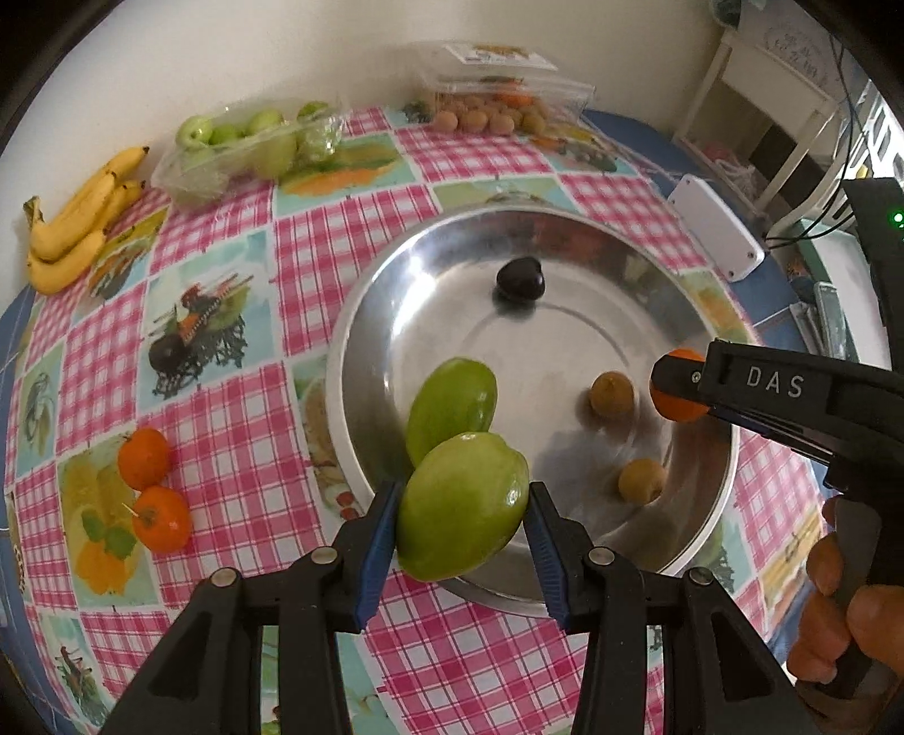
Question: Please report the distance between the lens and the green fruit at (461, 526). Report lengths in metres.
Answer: 0.095

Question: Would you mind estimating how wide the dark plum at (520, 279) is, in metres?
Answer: 0.027

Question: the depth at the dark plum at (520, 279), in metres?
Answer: 0.189

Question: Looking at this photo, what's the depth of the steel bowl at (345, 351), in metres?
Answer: 0.149

